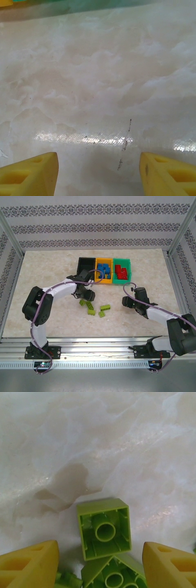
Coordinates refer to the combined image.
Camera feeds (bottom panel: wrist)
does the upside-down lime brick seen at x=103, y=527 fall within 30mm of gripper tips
Yes.
